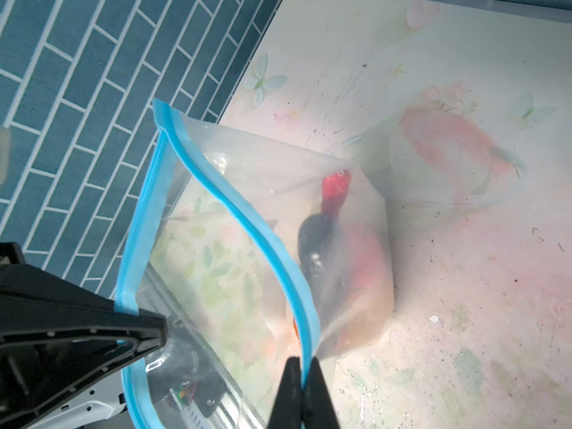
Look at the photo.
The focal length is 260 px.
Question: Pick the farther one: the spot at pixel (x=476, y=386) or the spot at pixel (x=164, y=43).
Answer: The spot at pixel (x=164, y=43) is more distant.

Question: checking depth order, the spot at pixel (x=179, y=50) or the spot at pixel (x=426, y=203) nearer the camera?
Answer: The spot at pixel (x=426, y=203) is nearer.

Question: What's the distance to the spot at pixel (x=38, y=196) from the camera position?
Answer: Somewhere near 49.7 centimetres.

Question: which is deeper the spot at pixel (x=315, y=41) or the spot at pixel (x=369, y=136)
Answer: The spot at pixel (x=315, y=41) is farther.

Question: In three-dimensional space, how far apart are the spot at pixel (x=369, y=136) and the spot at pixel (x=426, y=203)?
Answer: I'd say 14.0 centimetres.

